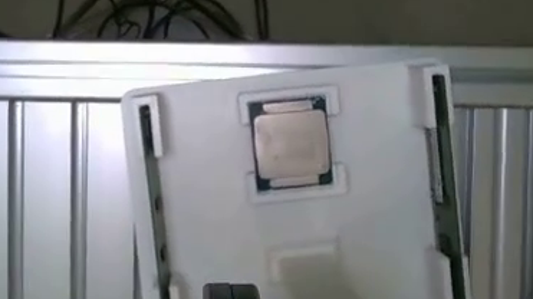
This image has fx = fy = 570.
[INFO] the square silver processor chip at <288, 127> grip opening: 4.2 centimeters
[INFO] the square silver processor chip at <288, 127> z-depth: 32.9 centimeters
